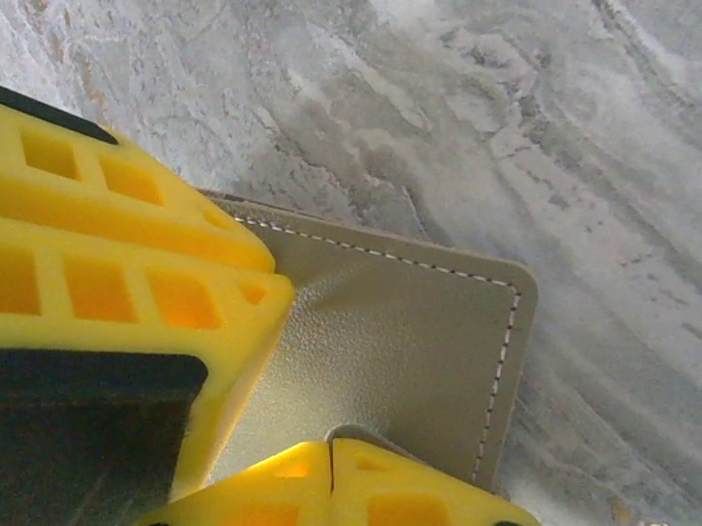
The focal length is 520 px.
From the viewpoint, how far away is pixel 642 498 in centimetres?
8.8

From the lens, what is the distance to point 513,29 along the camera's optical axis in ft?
0.285

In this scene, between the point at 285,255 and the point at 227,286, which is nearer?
the point at 227,286

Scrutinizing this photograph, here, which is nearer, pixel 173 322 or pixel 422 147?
pixel 173 322

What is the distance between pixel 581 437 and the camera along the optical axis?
0.092 metres

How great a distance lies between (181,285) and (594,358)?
0.224ft

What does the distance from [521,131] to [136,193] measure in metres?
0.066

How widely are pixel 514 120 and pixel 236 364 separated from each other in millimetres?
61

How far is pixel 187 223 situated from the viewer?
84mm

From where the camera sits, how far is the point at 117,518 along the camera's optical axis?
0.221 feet

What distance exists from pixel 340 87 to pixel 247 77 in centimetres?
2.5

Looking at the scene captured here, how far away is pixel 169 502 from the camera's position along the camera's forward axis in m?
0.072

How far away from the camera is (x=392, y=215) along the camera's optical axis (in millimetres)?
103

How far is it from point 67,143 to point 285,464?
61 mm

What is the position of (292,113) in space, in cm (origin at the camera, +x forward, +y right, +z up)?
(11.1, -1.3, 3.2)

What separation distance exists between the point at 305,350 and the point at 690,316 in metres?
0.065

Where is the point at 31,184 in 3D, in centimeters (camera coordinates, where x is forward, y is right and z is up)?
(6.6, -4.2, 1.0)

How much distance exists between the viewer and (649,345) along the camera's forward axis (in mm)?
84

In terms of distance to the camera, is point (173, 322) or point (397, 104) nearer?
point (173, 322)

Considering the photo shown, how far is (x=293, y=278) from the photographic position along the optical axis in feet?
0.328

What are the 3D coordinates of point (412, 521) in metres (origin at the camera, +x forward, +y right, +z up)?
(0.073, 0.009, -0.036)
